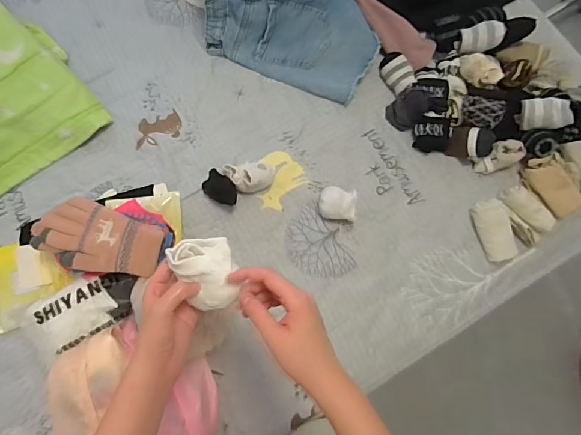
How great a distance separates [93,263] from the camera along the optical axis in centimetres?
62.0

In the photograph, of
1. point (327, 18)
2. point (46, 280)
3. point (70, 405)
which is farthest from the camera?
point (327, 18)

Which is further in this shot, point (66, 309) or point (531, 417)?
point (531, 417)

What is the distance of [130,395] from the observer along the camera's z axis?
38.0 cm

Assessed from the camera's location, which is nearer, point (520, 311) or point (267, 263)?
point (267, 263)

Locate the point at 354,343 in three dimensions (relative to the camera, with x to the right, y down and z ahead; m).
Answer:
(0.106, 0.216, 0.780)

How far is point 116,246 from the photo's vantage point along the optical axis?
2.100 feet

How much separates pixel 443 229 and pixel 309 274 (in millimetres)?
271

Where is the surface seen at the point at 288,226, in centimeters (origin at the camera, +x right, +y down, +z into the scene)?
(-0.8, 1.4, 79.2)

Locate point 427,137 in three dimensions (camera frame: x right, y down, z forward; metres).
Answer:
(0.262, -0.159, 0.831)

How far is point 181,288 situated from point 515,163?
72.0 cm

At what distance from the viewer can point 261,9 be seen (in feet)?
2.489

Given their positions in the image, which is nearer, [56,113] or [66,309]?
[66,309]

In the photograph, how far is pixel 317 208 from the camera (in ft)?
2.651

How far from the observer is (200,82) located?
815mm

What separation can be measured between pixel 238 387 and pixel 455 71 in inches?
28.70

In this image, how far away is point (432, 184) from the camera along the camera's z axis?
0.852 m

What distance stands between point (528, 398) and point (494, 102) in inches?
39.81

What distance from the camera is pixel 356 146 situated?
2.751 feet

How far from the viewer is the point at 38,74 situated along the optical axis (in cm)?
69.3

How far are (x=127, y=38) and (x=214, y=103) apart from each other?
0.240m

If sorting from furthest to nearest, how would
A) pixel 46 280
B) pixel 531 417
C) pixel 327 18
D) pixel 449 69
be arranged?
pixel 531 417, pixel 449 69, pixel 327 18, pixel 46 280

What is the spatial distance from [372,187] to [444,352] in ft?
2.597
